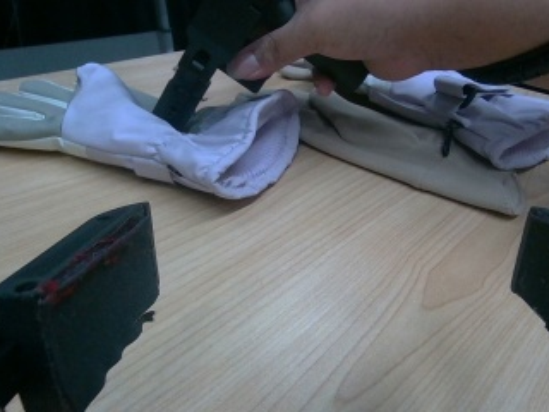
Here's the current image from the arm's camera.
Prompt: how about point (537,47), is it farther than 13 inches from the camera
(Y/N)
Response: N

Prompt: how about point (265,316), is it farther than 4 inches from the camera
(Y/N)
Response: Y

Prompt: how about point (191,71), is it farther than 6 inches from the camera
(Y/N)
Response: Y

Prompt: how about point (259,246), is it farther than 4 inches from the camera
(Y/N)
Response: Y

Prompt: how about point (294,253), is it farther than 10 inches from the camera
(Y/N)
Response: N

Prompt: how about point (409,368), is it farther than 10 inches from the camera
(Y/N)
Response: N

